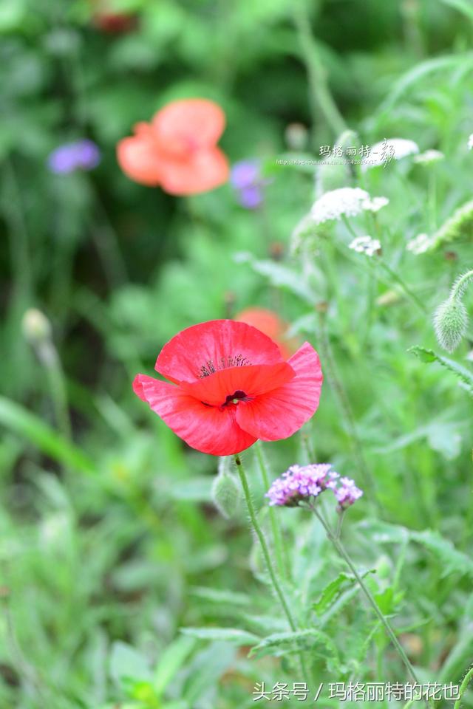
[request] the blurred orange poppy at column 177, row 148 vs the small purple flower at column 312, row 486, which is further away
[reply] the blurred orange poppy
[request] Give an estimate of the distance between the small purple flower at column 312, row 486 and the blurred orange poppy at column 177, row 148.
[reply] about 19.8 inches
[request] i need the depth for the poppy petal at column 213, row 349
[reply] about 18.3 inches
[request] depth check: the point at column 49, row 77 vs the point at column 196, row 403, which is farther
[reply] the point at column 49, row 77
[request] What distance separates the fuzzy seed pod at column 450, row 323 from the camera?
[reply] about 18.2 inches
